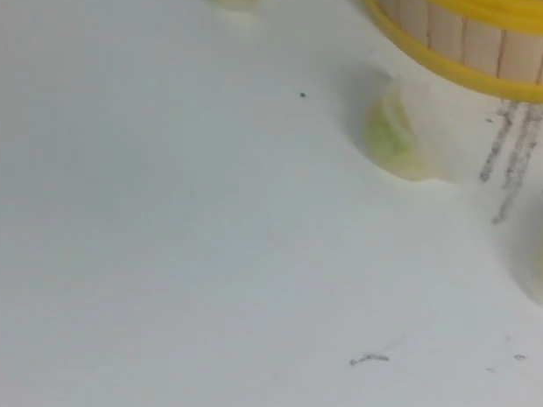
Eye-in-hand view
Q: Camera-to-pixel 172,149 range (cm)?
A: 40.9
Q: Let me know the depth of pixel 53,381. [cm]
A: 36.7
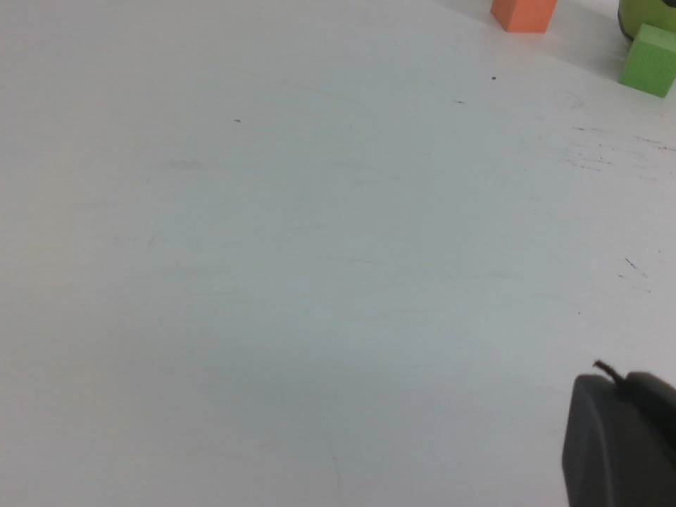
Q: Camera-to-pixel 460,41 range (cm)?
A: 47.9
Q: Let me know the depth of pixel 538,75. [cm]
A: 45.7
